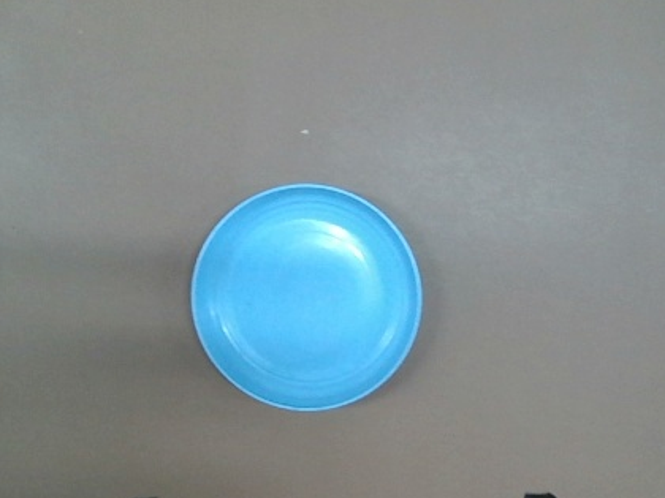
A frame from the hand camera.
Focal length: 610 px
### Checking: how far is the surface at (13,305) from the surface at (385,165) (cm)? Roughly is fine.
35 cm.

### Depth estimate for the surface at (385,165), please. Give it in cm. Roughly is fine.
54 cm.

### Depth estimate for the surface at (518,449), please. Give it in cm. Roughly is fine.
54 cm.

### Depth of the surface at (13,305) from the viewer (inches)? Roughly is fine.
22 in.

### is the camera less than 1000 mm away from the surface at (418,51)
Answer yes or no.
Yes.

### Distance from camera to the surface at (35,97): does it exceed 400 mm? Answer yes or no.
Yes.

